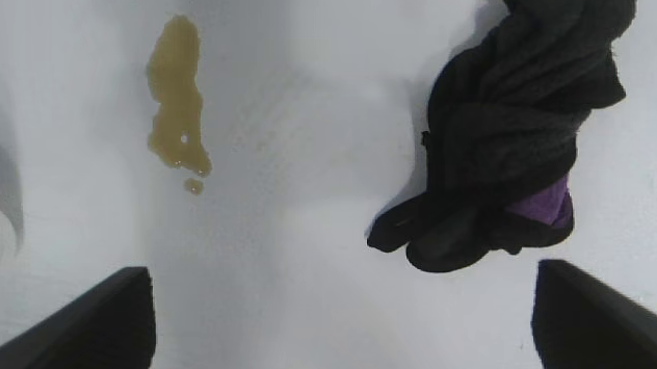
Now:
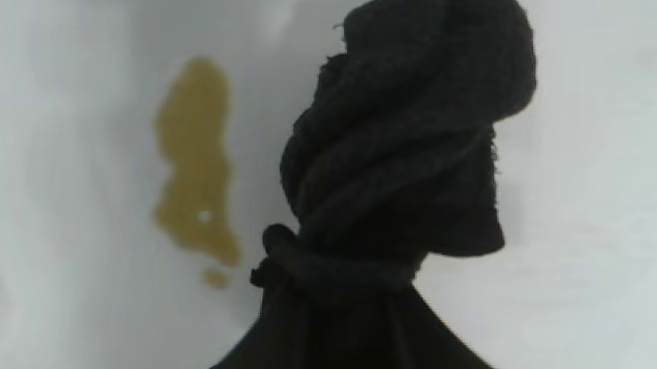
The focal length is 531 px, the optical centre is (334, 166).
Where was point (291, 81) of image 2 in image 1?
[241, 32]
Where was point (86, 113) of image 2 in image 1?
[96, 66]
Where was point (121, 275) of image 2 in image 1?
[127, 188]
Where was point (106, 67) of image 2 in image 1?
[109, 30]
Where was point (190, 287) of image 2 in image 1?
[177, 194]
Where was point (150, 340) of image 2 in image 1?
[150, 236]
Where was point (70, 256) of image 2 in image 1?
[90, 175]
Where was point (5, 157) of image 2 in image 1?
[40, 103]
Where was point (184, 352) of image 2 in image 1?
[174, 243]
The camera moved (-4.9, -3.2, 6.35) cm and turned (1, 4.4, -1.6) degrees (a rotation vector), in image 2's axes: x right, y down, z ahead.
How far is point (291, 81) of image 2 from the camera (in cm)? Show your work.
Same point in image 1: (241, 32)
Lens distortion: small
With the camera's turn undone = (241, 32) rotated by (-1, -4.4, 1.6) degrees = (203, 37)
Disparity in x = 203 − 291 = -88 px
Pixels from centre = 203 − 334 = -131 px
Depth = (focal length × move right − pixels from centre × move ahead) / disparity = (531 × (-4.9) − (-131) × 6.35) / (-88) = (-2601.9 − (-831.85)) / (-88) = -1770.05 / (-88) = 20.1 cm
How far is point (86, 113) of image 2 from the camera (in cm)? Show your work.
Same point in image 1: (96, 66)
Lens distortion: small
With the camera's turn undone = (96, 66) rotated by (-1, -4.4, 1.6) degrees = (49, 65)
Disparity in y = 65 − 113 = -48 px
Pixels from centre = 65 − 166 = -101 px
Depth = (focal length × move down − pixels from centre × move ahead) / disparity = (531 × (-3.2) − (-101) × 6.35) / (-48) = (-1699.2 − (-641.35)) / (-48) = -1057.85 / (-48) = 22.0 cm
